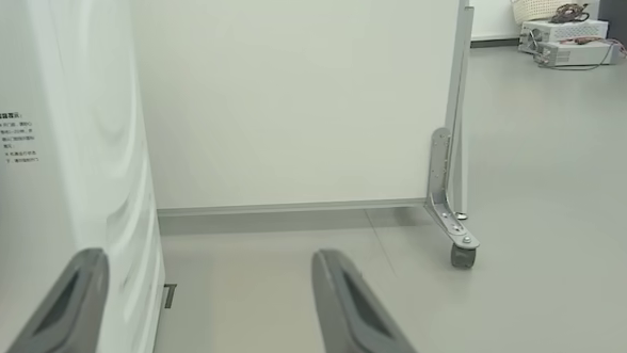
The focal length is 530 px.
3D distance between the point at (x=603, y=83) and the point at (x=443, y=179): 1668 millimeters
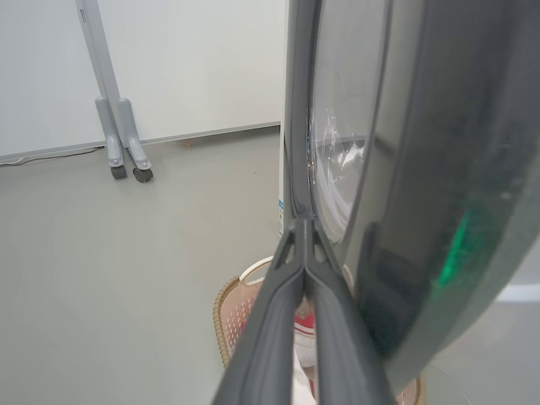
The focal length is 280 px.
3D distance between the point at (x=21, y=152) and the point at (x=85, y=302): 735 millimeters
